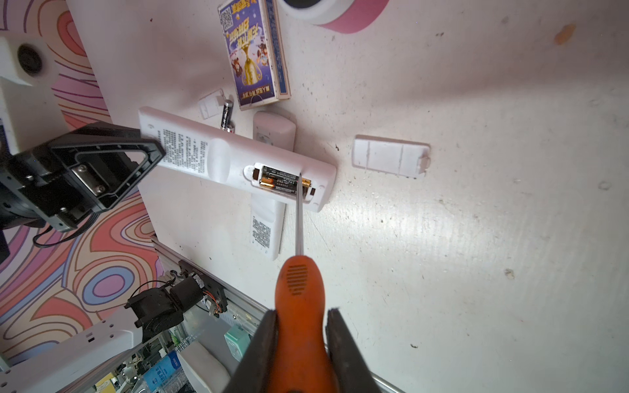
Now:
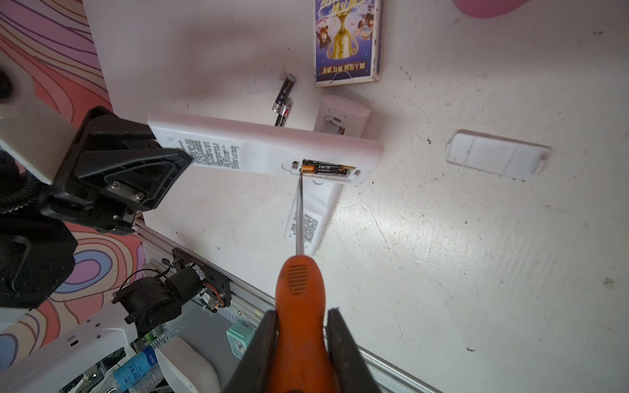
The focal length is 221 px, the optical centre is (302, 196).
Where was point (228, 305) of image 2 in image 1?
[225, 310]
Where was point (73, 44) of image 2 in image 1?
[85, 93]
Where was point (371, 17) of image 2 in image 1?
[264, 46]
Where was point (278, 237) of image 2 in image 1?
[249, 246]
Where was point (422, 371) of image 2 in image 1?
[381, 369]
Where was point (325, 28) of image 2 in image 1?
[237, 60]
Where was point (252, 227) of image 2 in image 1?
[229, 237]
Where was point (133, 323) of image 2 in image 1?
[141, 327]
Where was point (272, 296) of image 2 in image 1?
[259, 300]
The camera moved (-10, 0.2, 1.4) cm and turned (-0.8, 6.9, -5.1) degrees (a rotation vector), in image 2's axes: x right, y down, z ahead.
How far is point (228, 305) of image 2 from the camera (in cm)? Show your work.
Match in image 1: (225, 310)
Lens distortion: small, but non-square pixels can throw off triangulation
Depth ≈ 47.0 cm
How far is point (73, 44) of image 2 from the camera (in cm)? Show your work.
Match in image 1: (85, 93)
Lens distortion: small, but non-square pixels can throw off triangulation
Depth ≈ 48.7 cm
